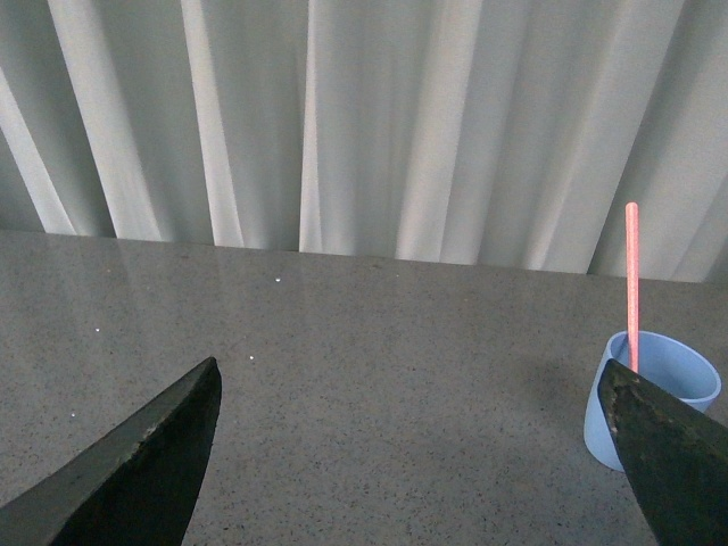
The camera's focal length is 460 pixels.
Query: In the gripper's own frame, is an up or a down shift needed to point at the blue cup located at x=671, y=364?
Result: down
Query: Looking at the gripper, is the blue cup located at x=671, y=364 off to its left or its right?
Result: right
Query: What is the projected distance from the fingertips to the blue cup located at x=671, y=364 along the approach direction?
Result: 0.205 metres
